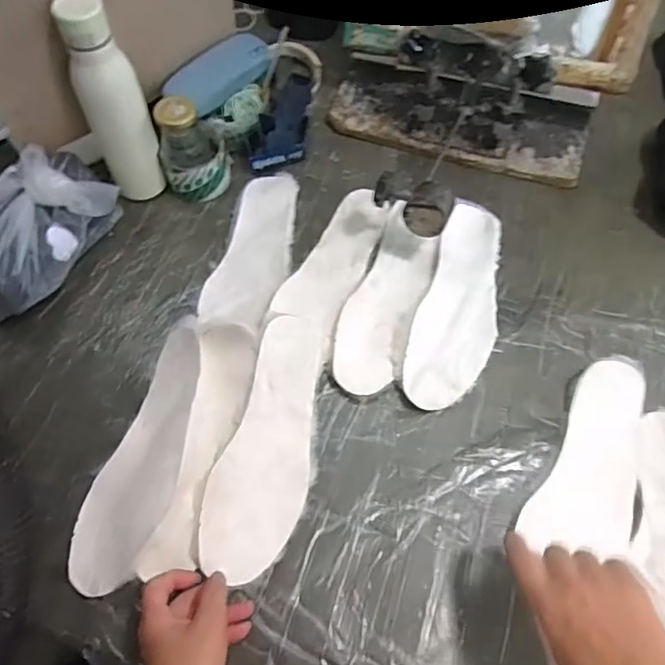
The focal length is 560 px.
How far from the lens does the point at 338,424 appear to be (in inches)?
23.43

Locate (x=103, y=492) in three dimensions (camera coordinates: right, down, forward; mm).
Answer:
(-223, 156, 544)

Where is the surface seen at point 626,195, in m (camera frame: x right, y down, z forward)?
(0.379, -0.176, 0.723)

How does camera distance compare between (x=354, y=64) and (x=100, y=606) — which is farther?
(x=354, y=64)

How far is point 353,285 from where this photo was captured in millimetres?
653

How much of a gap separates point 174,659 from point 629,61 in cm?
77.9

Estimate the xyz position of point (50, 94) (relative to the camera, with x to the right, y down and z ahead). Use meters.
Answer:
(-0.318, -0.268, 0.632)

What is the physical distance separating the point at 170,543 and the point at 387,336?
30.2 cm

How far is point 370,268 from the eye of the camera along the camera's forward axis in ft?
2.193

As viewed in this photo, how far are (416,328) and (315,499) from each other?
20.7 cm

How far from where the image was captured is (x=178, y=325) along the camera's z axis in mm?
634

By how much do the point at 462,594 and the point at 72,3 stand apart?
26.22 inches

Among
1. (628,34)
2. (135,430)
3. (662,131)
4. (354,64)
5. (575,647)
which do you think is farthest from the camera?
(354,64)

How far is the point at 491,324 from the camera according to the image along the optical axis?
0.625 meters

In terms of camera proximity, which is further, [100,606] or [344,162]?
[344,162]

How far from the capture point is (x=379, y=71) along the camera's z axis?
2.648 feet

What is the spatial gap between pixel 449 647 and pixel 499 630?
0.048 meters

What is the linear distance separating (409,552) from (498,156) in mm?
515

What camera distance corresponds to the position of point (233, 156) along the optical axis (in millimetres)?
760

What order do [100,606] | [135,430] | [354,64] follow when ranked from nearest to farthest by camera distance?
[100,606]
[135,430]
[354,64]

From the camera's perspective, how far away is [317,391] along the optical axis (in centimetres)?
59.7

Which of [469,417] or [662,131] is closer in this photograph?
[469,417]

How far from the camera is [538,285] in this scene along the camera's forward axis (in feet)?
2.193
